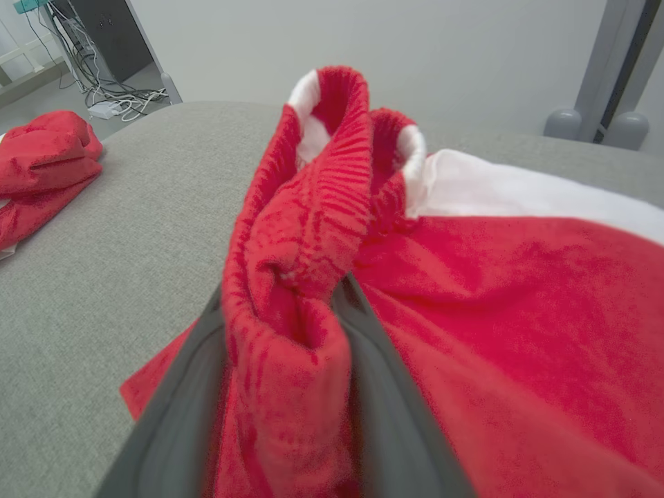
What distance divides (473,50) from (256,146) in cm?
35.9

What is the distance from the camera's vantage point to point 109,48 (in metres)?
1.834

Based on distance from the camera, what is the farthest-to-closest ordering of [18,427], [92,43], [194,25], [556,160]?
[92,43] > [194,25] > [556,160] > [18,427]

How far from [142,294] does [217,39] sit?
2.431 feet

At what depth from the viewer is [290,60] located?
65.5 centimetres

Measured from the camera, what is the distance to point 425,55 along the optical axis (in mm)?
513

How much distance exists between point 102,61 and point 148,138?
2146 mm

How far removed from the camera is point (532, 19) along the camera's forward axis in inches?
16.53

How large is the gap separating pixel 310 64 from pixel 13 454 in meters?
0.677

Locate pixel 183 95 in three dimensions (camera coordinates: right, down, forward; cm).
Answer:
(-43.8, -45.7, 94.8)

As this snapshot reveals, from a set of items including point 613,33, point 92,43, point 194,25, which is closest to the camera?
point 613,33

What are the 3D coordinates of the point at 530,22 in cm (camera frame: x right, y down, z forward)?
(24.0, -27.5, 42.3)

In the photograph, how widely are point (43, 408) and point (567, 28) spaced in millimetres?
597

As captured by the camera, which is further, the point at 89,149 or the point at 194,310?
the point at 89,149

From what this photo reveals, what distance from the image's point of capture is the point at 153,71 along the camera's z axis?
2.010m

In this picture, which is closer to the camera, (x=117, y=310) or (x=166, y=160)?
(x=117, y=310)

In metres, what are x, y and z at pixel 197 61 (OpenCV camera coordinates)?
(-0.338, -0.474, 0.809)

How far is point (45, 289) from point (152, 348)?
0.381 feet

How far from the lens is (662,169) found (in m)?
0.241

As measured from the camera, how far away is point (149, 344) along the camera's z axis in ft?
0.550

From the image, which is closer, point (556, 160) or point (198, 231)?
point (198, 231)

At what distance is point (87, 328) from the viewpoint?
0.180m

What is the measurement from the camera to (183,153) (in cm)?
32.2
